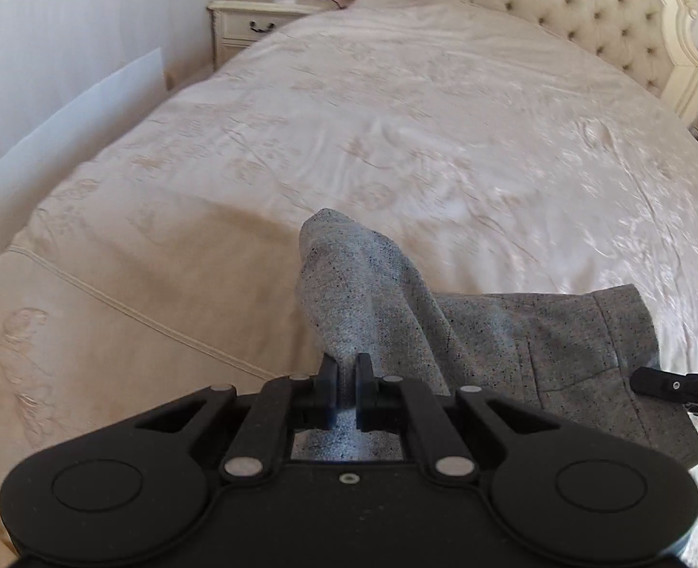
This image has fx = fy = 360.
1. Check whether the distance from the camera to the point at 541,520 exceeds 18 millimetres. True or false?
true
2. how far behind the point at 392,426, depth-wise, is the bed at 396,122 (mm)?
392 millimetres
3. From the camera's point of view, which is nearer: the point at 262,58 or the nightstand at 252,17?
the point at 262,58
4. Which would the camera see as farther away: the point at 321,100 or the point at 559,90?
the point at 559,90
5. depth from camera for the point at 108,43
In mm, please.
783 millimetres
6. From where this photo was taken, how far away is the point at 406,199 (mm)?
408 millimetres
